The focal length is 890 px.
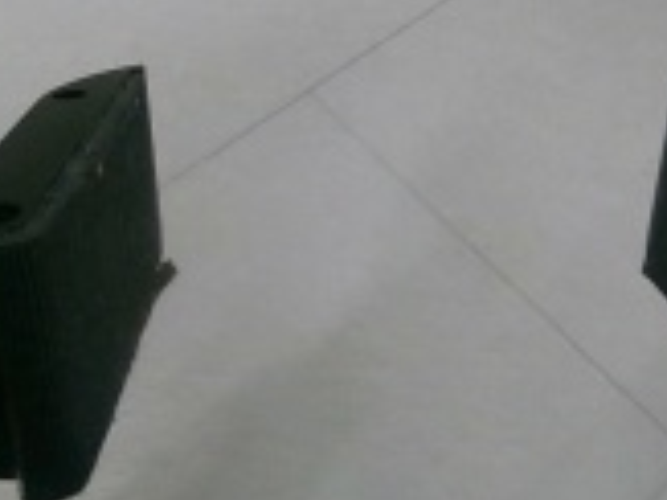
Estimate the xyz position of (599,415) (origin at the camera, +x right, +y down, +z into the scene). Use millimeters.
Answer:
(43, 26, 142)

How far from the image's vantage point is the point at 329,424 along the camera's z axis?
140 millimetres

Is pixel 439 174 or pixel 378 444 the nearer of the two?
pixel 378 444

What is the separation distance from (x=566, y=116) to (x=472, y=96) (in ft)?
0.061

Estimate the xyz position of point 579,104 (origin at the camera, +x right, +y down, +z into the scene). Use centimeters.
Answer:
(4.8, -2.8, 17.1)

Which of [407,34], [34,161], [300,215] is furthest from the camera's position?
[407,34]

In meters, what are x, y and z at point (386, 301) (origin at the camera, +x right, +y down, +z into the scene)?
(0.009, 0.009, 0.150)

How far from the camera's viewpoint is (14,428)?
0.085 m

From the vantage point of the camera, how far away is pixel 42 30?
176mm

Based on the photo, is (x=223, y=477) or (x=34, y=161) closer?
(x=34, y=161)

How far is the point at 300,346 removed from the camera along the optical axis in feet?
0.479

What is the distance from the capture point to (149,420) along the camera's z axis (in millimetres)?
140

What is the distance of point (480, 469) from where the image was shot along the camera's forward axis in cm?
13.7

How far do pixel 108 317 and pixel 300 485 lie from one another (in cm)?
5.2

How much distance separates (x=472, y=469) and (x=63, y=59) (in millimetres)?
108

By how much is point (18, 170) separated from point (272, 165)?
7.8 centimetres

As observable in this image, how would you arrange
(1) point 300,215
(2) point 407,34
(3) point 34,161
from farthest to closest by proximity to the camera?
1. (2) point 407,34
2. (1) point 300,215
3. (3) point 34,161

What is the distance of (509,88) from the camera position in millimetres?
172

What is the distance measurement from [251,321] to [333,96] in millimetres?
49

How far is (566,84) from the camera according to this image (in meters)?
0.173

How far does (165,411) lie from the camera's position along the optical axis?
14.0 centimetres

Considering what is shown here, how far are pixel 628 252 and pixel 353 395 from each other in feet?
0.182

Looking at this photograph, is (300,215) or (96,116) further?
(300,215)
